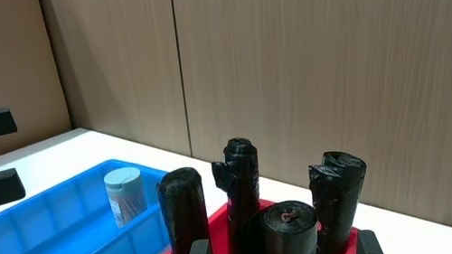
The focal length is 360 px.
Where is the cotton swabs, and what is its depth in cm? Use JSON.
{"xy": [126, 194], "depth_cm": 49.5}
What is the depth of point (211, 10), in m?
0.603
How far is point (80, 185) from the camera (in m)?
0.536
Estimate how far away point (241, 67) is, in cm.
61.4
